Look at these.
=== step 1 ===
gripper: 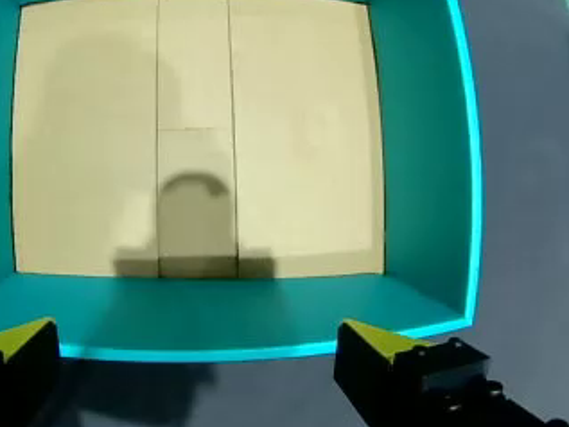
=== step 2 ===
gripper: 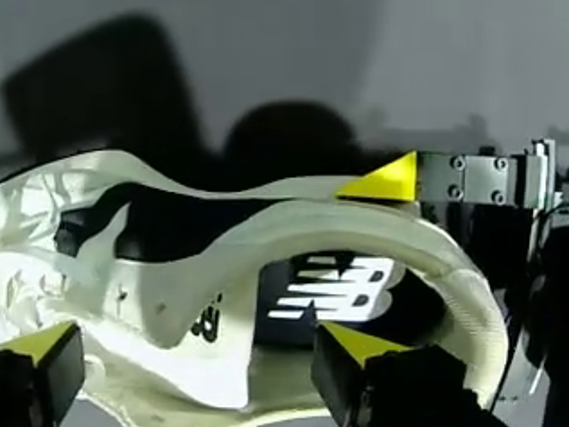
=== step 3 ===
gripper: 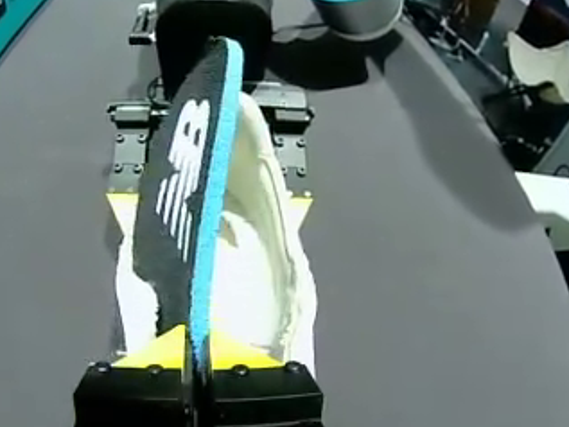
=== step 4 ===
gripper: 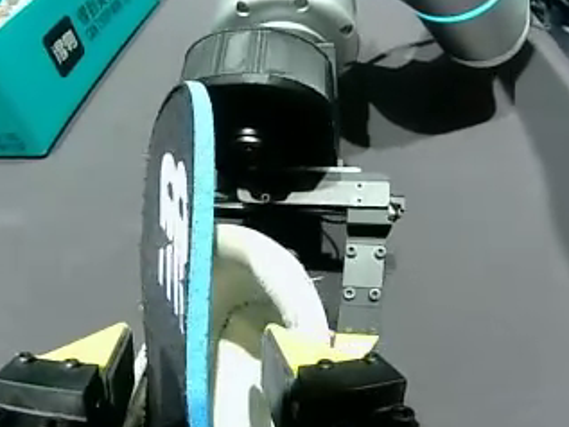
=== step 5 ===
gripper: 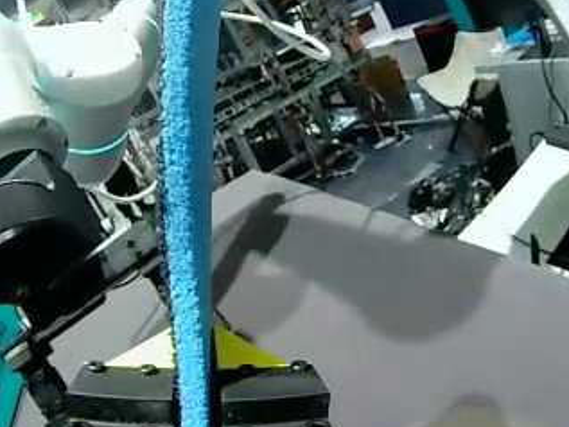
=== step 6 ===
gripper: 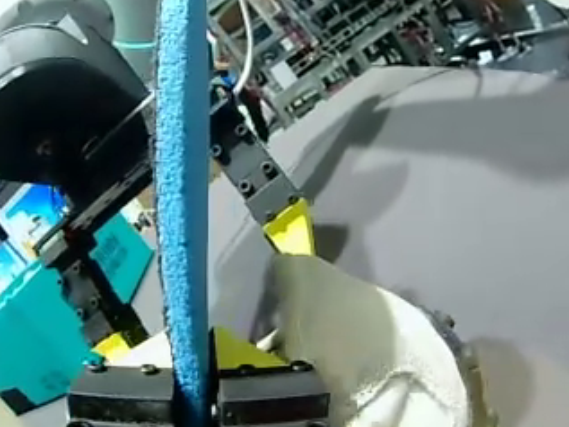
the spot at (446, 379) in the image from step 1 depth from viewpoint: 6.9 cm
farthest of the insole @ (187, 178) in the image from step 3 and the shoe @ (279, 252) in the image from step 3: the shoe
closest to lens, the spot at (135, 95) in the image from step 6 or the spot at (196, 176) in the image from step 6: the spot at (196, 176) in the image from step 6
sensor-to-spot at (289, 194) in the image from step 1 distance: 34.2 cm
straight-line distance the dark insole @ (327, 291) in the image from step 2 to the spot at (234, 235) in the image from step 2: 6.4 cm
